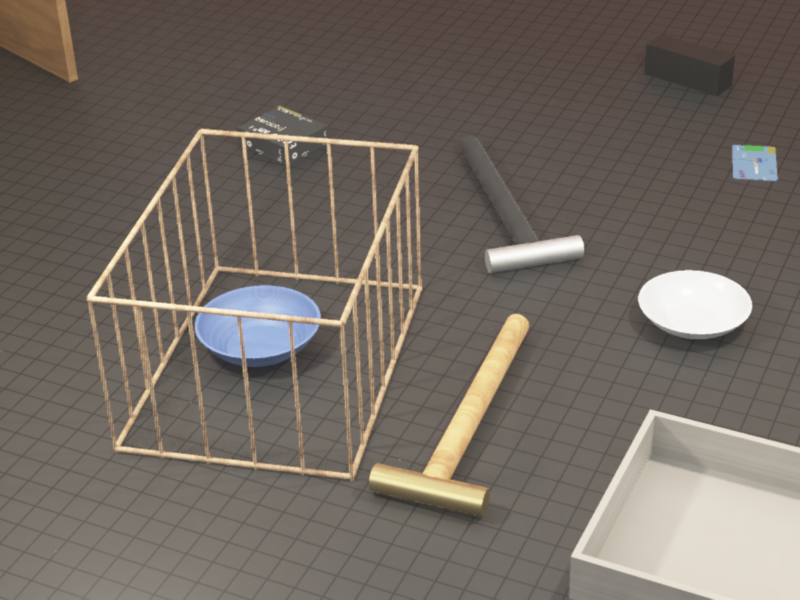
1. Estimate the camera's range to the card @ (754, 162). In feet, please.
Maybe 6.4 ft.
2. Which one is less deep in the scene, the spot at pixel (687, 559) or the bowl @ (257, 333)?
The spot at pixel (687, 559) is closest.
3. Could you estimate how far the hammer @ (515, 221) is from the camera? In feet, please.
It's 5.9 ft away.
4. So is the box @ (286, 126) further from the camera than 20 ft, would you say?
no
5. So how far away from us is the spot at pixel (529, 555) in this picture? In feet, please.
Its depth is about 4.5 ft.
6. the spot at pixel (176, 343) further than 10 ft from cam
no
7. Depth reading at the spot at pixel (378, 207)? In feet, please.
It's about 6.2 ft away.
